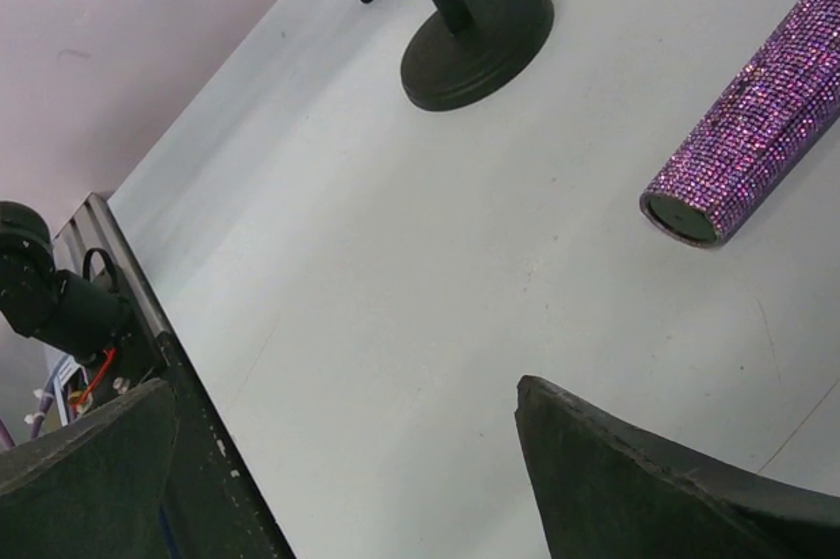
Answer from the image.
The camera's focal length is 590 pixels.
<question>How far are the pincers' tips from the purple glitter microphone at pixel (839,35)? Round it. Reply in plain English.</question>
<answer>About 0.23 m straight-line.</answer>
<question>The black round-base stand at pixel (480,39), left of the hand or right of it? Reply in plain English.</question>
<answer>It's right for the black round-base stand at pixel (480,39).</answer>
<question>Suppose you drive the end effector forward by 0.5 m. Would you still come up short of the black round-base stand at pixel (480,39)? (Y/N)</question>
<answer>N.</answer>
